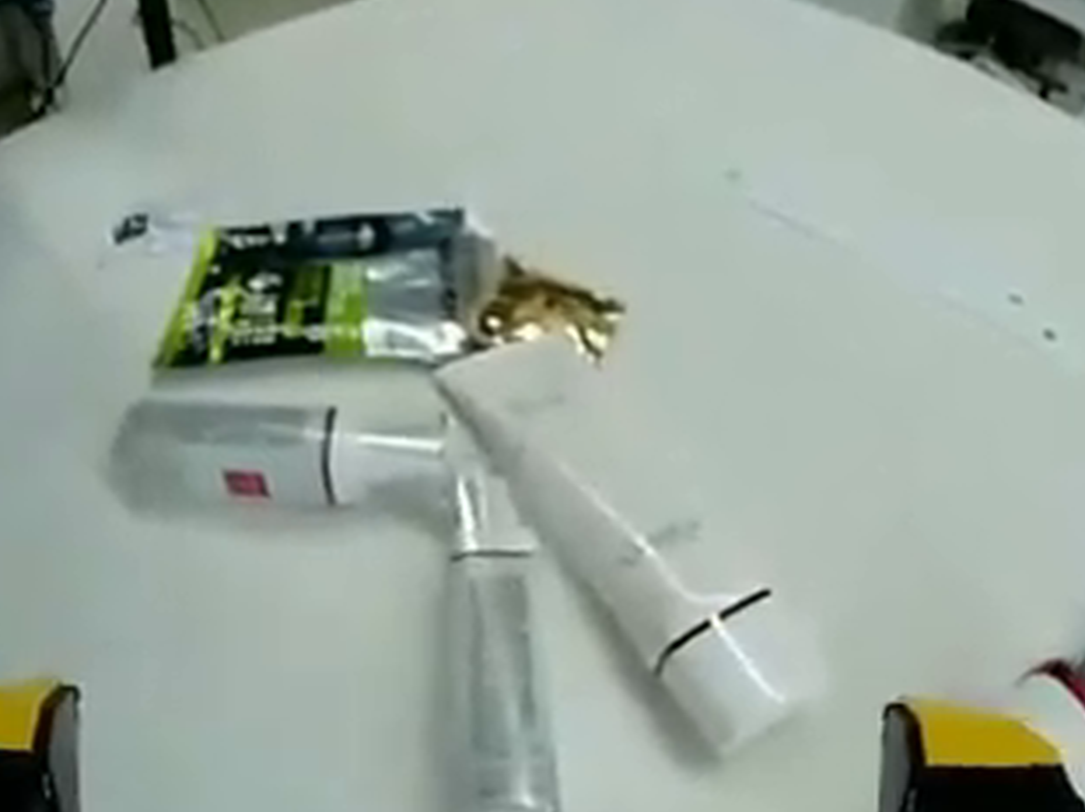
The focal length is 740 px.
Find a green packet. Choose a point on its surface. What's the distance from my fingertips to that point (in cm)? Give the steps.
Where the fingertips would meet: pixel (504, 662), depth: about 12.8 cm
Green packet: pixel (376, 285), depth: about 35.1 cm
Forward = object depth - fingertip depth = 35.1 - 12.8 = 22.3 cm
Right of the fingertips: about -4.3 cm
Down from the fingertips: about -9.1 cm
Total distance = sqrt(forward^2 + right^2 + down^2) = sqrt(22.3^2 + (-4.3)^2 + (-9.1)^2) = 24.5 cm
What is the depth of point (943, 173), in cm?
47.8
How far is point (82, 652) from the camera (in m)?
0.219
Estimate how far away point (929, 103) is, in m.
0.593
